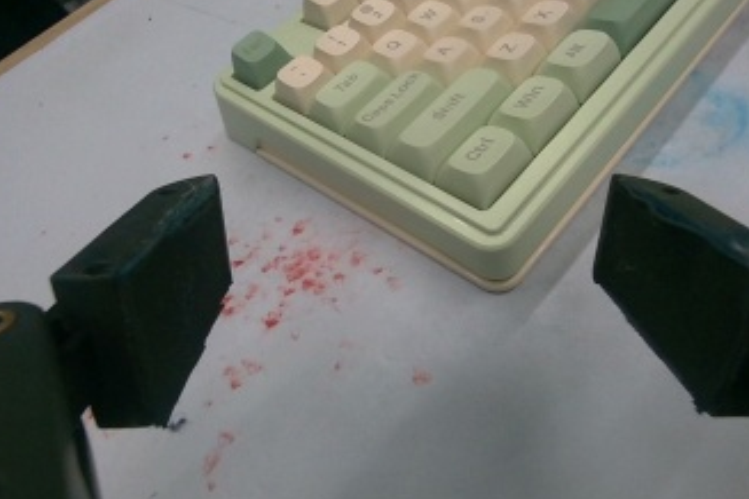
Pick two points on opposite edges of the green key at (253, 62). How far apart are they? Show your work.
Real size ≈ 2.0 cm
Edge pixels: (237, 79), (274, 42)
Size in the image = √((274 - 237)² + (79 - 42)²) = 52 px
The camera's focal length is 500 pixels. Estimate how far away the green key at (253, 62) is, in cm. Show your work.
Distance = focal length · real size / size in the image = 500 · 2.0 / 52 = 19.2 cm
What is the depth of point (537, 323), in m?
0.132
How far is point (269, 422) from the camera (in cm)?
13.7
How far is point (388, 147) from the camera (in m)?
0.151
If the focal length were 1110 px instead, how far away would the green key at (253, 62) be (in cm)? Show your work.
Distance = focal length · real size / size in the image = 1110 · 2.0 / 52 = 42.7 cm
